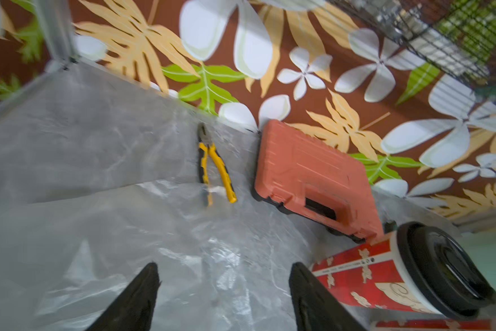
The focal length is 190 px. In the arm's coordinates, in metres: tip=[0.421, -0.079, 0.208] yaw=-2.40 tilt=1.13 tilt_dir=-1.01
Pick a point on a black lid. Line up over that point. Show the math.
Black lid: at (449, 281)
Where the gripper would land: (170, 299)
Gap right in the picture ~ 0.226 m
Gap up in the picture ~ 0.007 m
Picture right, in the arm's axes = (cos(yaw), sin(yaw)) = (cos(-2.40), sin(-2.40)) = (-0.737, -0.675)
Picture up, in the arm's axes = (-sin(yaw), cos(yaw)) = (0.675, -0.737)
Move = gap right * picture right + gap up * picture up = 0.226 * (-0.737, -0.675) + 0.007 * (0.675, -0.737) = (-0.162, -0.158) m
Target = tip + move = (0.421, -0.079) + (-0.162, -0.158) = (0.259, -0.237) m
Distance to move = sqrt((-0.162)**2 + (-0.158)**2) = 0.226 m
Already lined up (within 0.02 m)? 0.226 >= 0.02, so no
